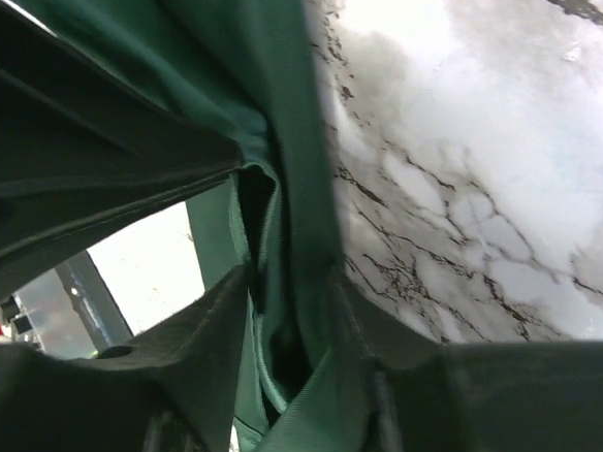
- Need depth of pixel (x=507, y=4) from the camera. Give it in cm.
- 8.9 centimeters from the camera.
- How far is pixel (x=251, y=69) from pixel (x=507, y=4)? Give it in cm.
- Straight line: 7.6 centimeters.
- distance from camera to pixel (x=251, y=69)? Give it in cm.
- I'd estimate 13.1 centimeters.
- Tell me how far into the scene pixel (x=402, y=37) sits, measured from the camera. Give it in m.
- About 0.108 meters from the camera.
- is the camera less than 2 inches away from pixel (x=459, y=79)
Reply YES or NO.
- NO
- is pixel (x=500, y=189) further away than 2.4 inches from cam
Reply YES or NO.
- YES
